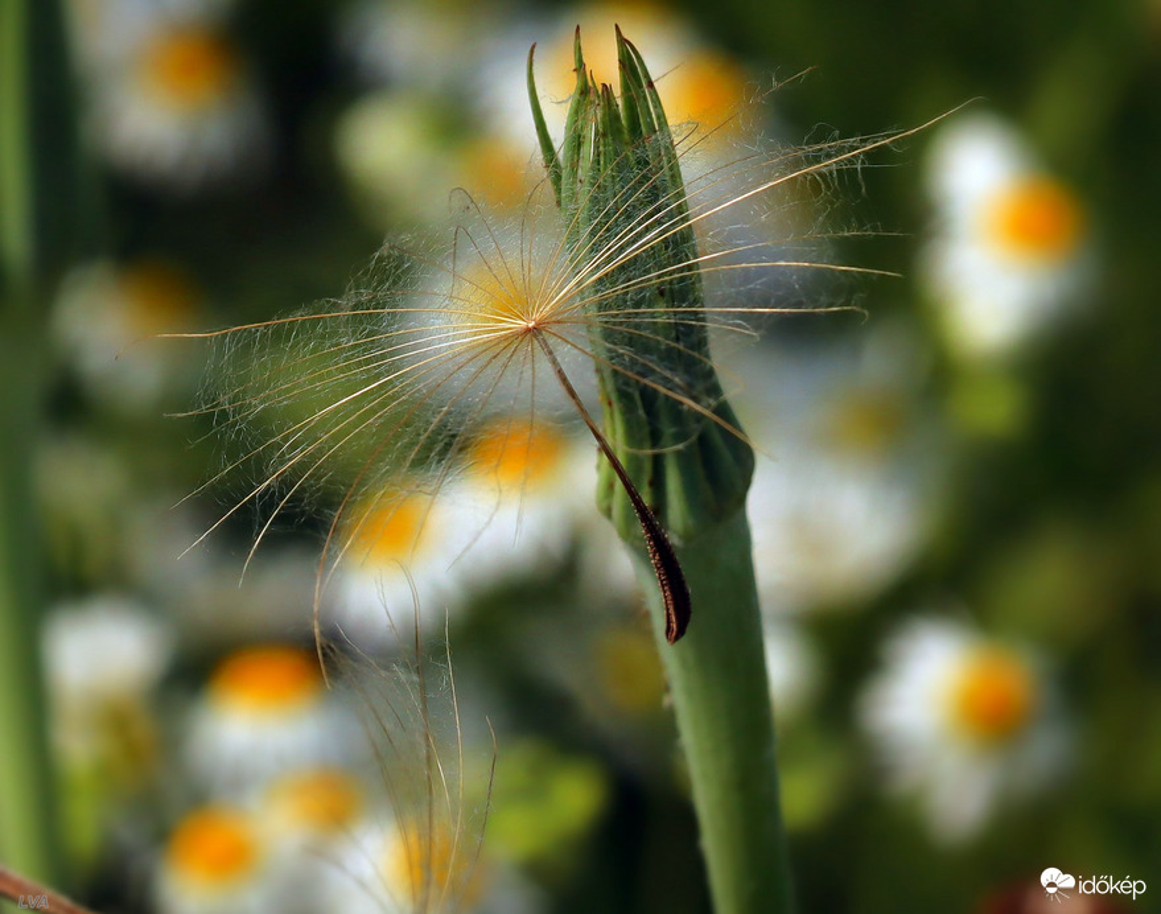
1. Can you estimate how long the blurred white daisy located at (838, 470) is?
roughly 0.023 metres
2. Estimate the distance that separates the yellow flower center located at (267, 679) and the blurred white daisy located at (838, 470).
roughly 0.053 metres
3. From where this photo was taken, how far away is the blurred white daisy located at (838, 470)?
roughly 0.171 metres
